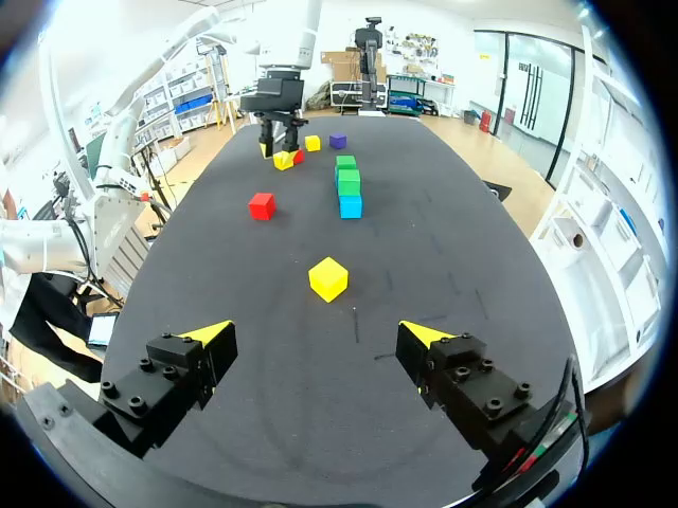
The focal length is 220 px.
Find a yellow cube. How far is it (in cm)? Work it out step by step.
Location: (328, 277)
Edge pixels: (315, 265), (342, 292)
Size in pixels = sqrt((342 - 315)^2 + (292 - 265)^2) = 38 px
Actual size: about 4.0 cm
Distance = focal length * actual size / size in pixels = 220 * 4.0 / 38 = 23.2 cm
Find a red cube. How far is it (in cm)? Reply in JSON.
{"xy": [262, 205], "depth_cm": 32.0}
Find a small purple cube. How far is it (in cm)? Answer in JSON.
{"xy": [337, 140], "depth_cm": 49.5}
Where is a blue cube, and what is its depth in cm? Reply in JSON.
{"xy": [350, 203], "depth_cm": 31.5}
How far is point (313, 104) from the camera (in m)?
3.474
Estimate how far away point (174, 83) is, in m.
2.765
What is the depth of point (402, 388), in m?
0.168
